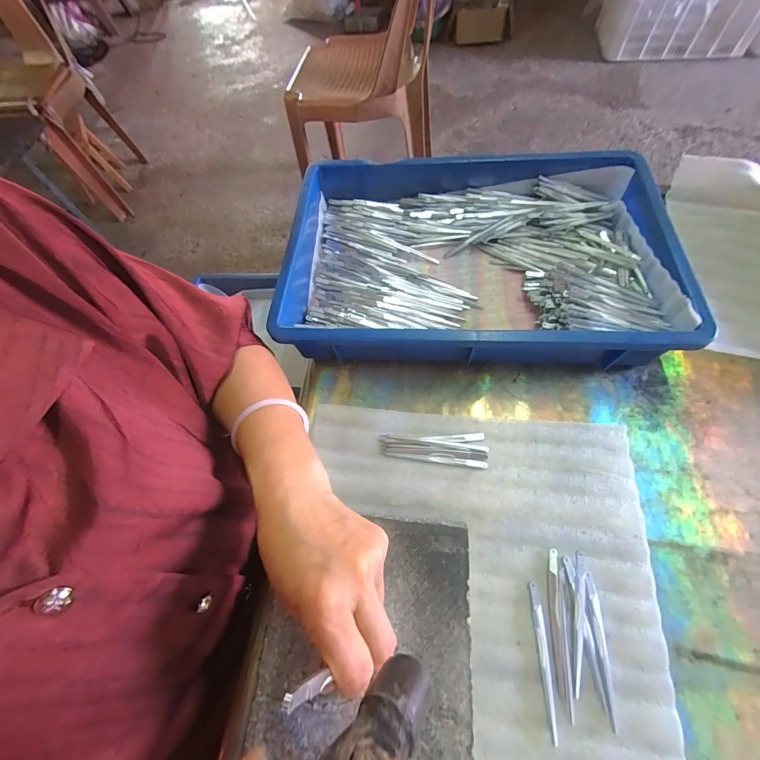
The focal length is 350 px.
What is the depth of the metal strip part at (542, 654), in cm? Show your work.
Edges: (532, 582), (556, 747)
Actual size ≈ 13.4 cm
Apparent size = sqrt((556 - 532)^2 + (747 - 582)^2) = 167 px
Distance from the camera = focal length * actual size / apparent size = 350 * 13.4 / 167 = 28.1 cm
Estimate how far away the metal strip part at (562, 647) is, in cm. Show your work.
Edges: (551, 548), (569, 720)
Actual size ≈ 14.3 cm
Apparent size = sqrt((569 - 551)^2 + (720 - 548)^2) = 173 px
Distance from the camera = focal length * actual size / apparent size = 350 * 14.3 / 173 = 28.9 cm
